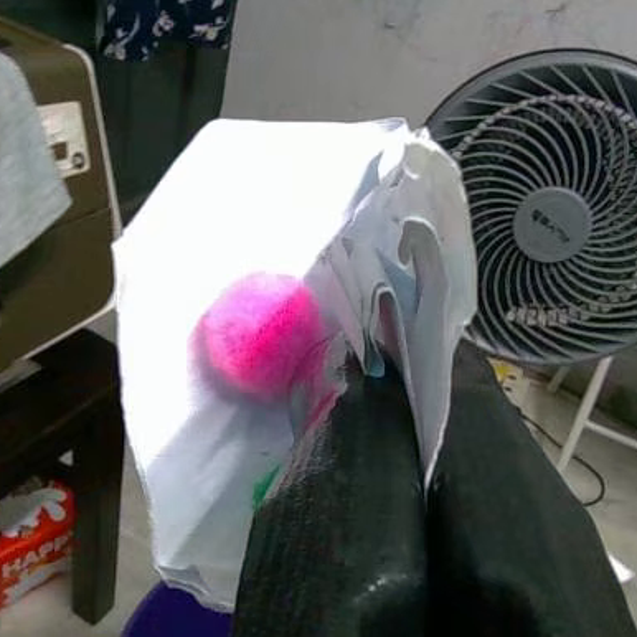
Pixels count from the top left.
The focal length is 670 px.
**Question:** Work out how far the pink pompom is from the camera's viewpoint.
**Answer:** Estimated at 11.2 cm.

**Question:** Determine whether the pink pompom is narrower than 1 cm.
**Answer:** No

